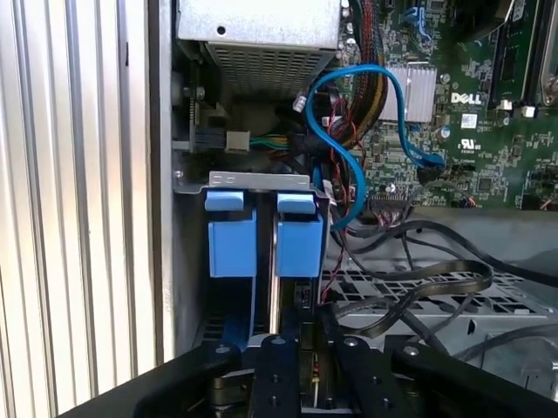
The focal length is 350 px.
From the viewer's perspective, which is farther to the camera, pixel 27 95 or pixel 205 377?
pixel 27 95

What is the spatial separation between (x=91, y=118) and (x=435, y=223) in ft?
1.03

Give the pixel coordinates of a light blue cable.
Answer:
(355, 166)

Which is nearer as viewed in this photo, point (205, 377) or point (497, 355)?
point (205, 377)

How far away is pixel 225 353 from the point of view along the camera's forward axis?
9.9 cm

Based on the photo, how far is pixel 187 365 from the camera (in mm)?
93

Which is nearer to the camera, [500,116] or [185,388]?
[185,388]

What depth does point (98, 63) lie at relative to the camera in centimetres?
28.0

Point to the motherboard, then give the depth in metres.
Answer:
(472, 113), 0.288 metres

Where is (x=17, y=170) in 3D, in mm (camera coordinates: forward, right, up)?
(287, -219, 37)

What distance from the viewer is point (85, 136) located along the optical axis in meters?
0.29

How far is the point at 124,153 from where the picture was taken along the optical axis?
0.29 meters

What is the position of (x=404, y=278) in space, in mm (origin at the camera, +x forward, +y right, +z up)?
(292, 107, -55)

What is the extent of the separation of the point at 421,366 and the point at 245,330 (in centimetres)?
16.6

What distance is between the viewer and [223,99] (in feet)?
0.63

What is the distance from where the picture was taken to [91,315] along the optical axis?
1.028 feet

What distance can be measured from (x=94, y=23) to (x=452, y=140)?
31.0cm

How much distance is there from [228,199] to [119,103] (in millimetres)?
197

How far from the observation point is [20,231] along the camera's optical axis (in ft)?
0.97
